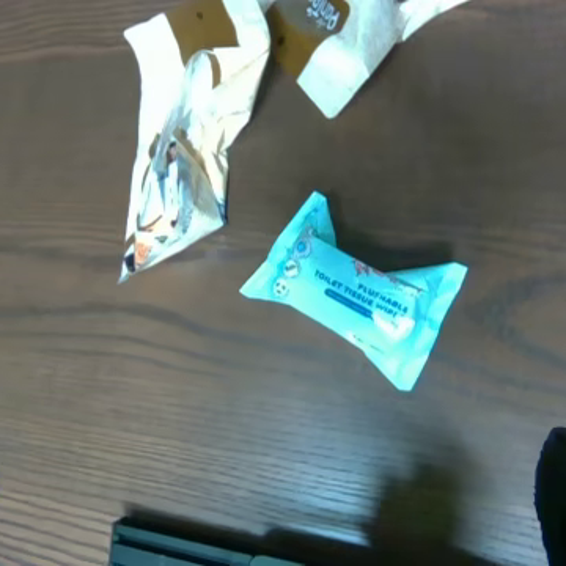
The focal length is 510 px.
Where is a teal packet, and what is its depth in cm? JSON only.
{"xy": [384, 308], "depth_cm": 30.8}
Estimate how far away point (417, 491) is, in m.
0.324
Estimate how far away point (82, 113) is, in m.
0.459
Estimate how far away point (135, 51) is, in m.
0.425
